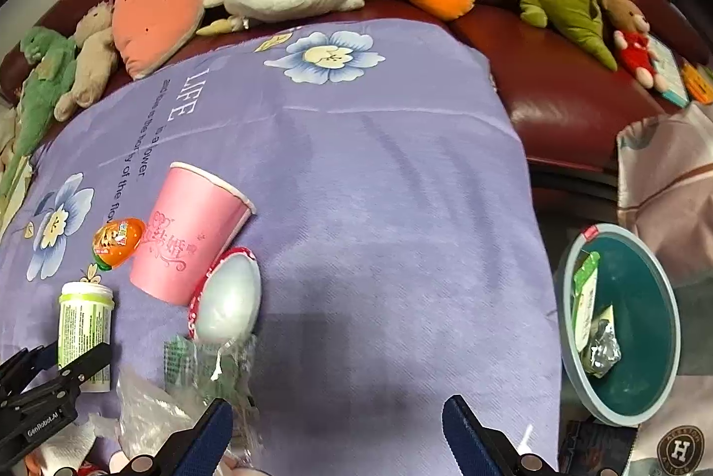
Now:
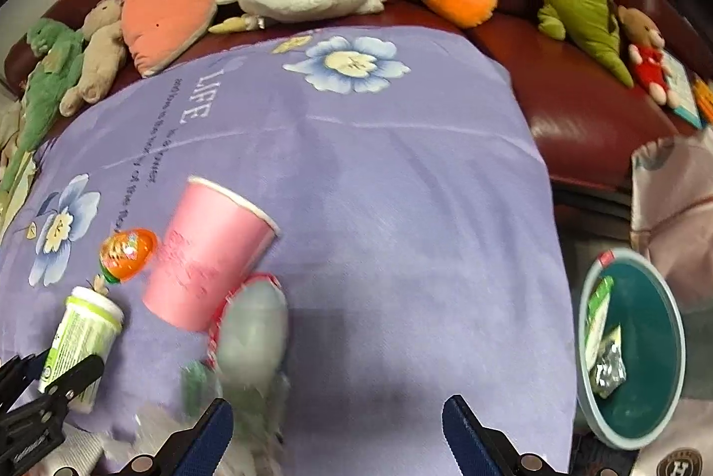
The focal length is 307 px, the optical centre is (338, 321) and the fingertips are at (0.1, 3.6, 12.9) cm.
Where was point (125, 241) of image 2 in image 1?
[115, 230]
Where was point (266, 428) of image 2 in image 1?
[237, 390]
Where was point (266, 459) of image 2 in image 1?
[240, 423]
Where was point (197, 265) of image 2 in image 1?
[178, 241]
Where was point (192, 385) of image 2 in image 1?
[174, 357]
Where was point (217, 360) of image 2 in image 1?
[196, 330]
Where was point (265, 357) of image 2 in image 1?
[240, 325]
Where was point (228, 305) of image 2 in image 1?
[208, 280]
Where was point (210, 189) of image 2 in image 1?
[189, 171]
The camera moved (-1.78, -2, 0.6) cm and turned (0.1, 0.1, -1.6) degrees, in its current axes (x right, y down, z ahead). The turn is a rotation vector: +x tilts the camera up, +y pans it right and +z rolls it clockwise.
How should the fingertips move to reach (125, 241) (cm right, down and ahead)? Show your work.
Match in image 1: (115, 230)
Lens distortion: too large to triangulate
Depth by eye ≈ 21.2 cm
Right of the camera ≈ -18.4 cm
Down from the camera ≈ -6.9 cm
Offset = (right, down, depth) - fingertips = (-18.4, -6.9, 21.2) - (0.1, 3.6, 12.9) = (-18.5, -10.5, 8.3) cm
Is that point where the fingertips would close? no
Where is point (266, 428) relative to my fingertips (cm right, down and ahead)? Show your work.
Match in image 1: (237, 390)
Lens distortion: too large to triangulate
Depth by eye ≈ 15.7 cm
Right of the camera ≈ -3.9 cm
Down from the camera ≈ 5.9 cm
Offset = (right, down, depth) - fingertips = (-3.9, 5.9, 15.7) - (0.1, 3.6, 12.9) = (-4.0, 2.3, 2.8) cm
Is that point where the fingertips would close? no
